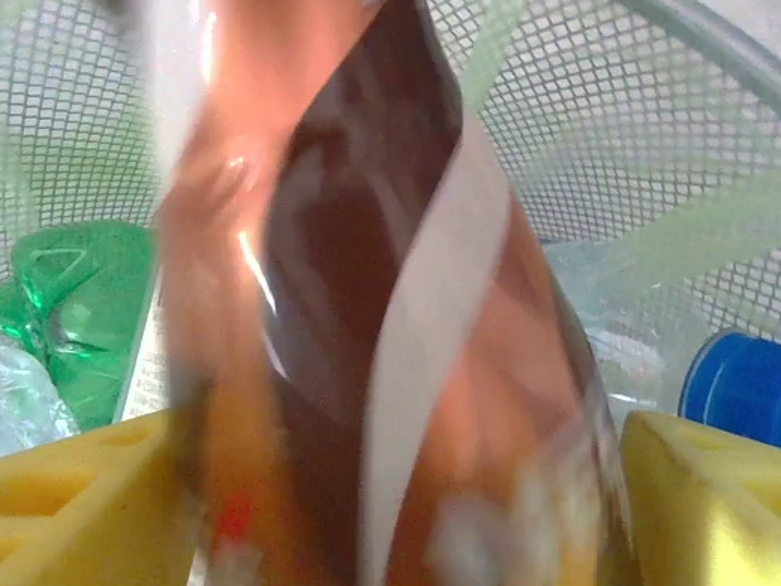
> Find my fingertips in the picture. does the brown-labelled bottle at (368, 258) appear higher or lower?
Higher.
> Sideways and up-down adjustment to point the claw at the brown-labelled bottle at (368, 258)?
Left: 0.2 inches, up: 1.6 inches.
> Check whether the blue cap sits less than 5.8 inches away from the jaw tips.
Yep.
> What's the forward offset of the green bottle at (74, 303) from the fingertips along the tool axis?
2.5 inches.
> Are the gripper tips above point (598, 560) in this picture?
Yep.
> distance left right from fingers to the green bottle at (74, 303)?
Left: 3.7 inches.
